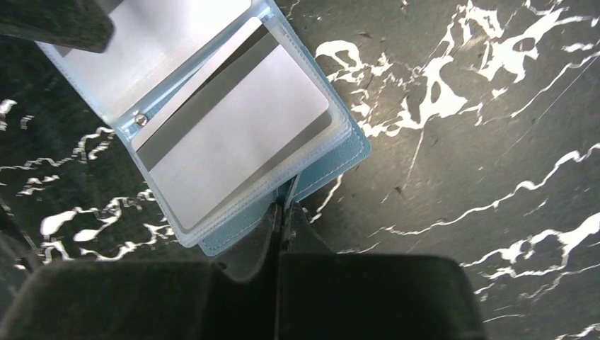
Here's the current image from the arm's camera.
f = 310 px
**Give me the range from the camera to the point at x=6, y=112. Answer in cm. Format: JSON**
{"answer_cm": 16}

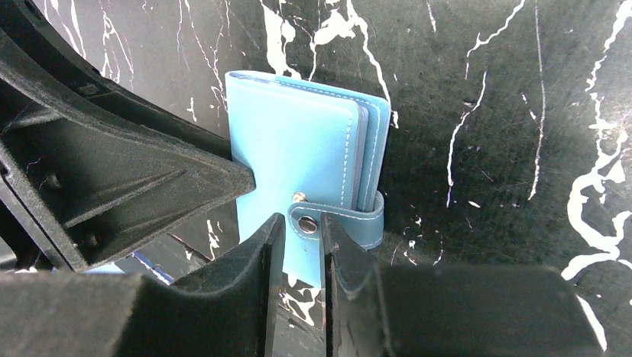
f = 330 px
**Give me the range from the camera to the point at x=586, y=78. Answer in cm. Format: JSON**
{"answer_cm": 10}

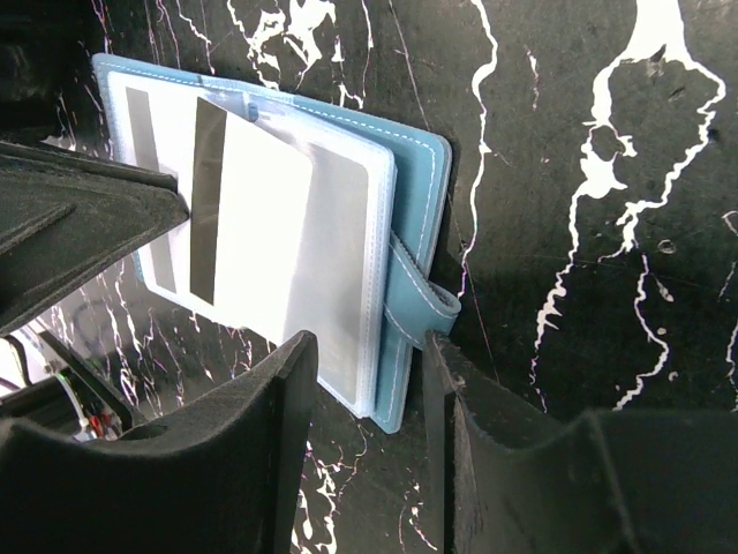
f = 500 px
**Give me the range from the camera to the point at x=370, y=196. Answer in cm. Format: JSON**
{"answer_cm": 14}

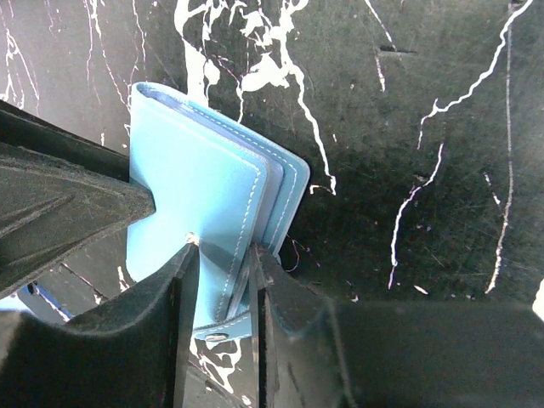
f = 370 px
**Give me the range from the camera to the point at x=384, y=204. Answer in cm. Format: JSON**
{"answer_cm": 12}

